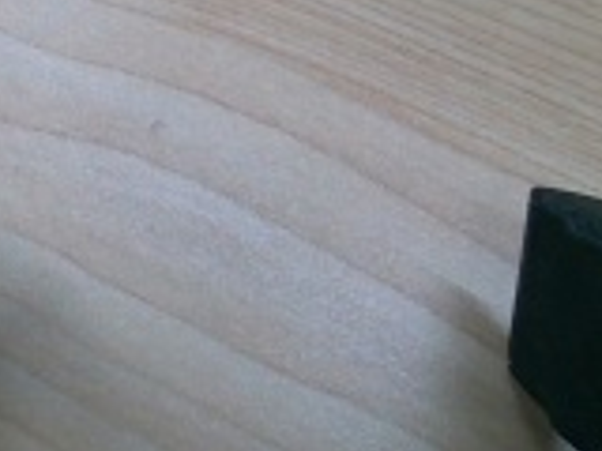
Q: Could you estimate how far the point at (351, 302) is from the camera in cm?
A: 11 cm
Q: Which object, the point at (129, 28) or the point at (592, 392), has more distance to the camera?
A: the point at (129, 28)
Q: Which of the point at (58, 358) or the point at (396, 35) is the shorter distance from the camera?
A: the point at (58, 358)
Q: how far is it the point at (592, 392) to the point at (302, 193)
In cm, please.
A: 5 cm
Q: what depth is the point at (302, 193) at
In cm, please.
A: 12 cm
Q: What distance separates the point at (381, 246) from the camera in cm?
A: 12 cm
